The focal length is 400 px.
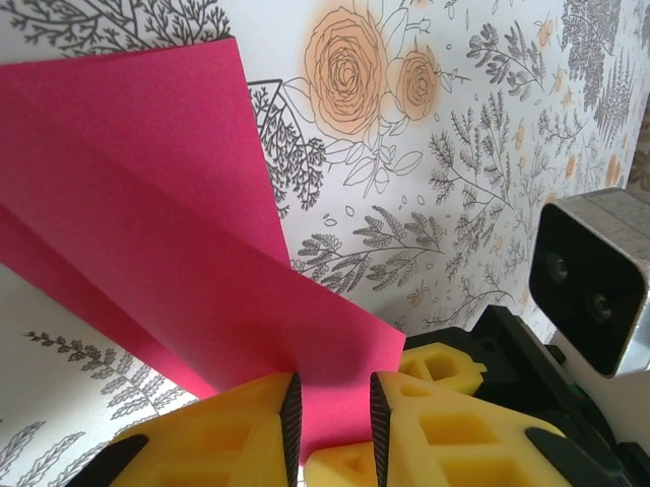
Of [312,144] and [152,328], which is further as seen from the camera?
[312,144]

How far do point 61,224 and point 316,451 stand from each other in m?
0.095

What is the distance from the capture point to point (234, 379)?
99 millimetres

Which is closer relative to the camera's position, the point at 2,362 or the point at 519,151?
the point at 2,362

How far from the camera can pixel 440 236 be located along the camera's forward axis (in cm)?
19.9

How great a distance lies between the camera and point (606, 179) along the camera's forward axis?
458mm

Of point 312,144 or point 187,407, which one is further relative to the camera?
point 312,144

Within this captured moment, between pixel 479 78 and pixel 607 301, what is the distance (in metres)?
0.132

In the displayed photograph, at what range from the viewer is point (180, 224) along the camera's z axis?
0.275 feet

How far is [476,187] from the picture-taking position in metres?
0.217

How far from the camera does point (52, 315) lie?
0.084 meters

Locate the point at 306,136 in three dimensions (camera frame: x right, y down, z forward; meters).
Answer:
(-0.007, -0.034, 0.124)

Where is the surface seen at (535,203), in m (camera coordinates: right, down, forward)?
(0.155, -0.031, 0.295)

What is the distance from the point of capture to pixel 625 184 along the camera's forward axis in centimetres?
55.3

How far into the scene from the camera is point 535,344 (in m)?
0.152

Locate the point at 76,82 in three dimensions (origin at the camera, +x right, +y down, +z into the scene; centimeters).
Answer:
(-4.9, -3.1, 7.6)

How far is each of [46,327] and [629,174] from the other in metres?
0.707

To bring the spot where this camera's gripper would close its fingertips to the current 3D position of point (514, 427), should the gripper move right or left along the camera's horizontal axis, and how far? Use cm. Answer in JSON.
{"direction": "right", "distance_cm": 2.8}

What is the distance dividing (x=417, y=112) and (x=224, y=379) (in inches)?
4.98

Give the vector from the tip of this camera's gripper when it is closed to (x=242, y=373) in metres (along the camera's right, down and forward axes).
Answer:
(-0.023, -0.002, 0.004)

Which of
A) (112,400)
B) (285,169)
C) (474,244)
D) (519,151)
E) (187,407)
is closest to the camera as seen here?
(187,407)

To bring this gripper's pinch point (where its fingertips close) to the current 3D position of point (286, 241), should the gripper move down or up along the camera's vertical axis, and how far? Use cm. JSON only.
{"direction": "up", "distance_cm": 3.5}

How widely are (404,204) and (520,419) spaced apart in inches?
4.52

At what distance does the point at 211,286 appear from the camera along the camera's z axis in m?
0.087

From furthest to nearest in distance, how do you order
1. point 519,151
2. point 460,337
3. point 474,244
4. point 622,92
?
1. point 622,92
2. point 519,151
3. point 474,244
4. point 460,337

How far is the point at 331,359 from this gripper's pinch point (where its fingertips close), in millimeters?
7

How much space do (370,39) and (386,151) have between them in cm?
4.0
